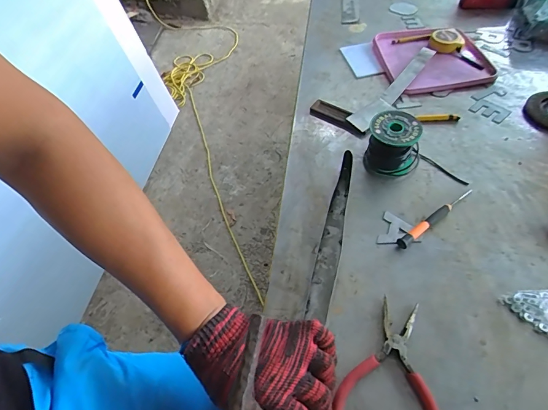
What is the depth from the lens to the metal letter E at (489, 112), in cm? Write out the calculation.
Edge pixels: (473, 103), (506, 118)
Physical size parallel to the image plane ≈ 6.0 cm
Size in the image = sqrt((506 - 473)^2 + (118 - 103)^2) = 36 px
Focal length ≈ 360 px
Distance = focal length * physical size / size in the image = 360 * 6.0 / 36 = 60.0 cm
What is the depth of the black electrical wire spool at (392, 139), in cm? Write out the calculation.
Edge pixels: (392, 110), (392, 176)
Physical size parallel to the image plane ≈ 9.7 cm
Size in the image = 176 - 110 = 66 px
Distance = focal length * physical size / size in the image = 360 * 9.7 / 66 = 52.9 cm
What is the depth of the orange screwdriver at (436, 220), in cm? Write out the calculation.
Edge pixels: (398, 246), (470, 189)
Physical size parallel to the image plane ≈ 12.4 cm
Size in the image = sqrt((470 - 398)^2 + (246 - 189)^2) = 92 px
Distance = focal length * physical size / size in the image = 360 * 12.4 / 92 = 48.5 cm
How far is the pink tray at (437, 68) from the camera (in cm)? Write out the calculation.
Edge pixels: (381, 66), (485, 56)
Physical size parallel to the image plane ≈ 19.9 cm
Size in the image = sqrt((485 - 381)^2 + (66 - 56)^2) = 104 px
Distance = focal length * physical size / size in the image = 360 * 19.9 / 104 = 68.9 cm
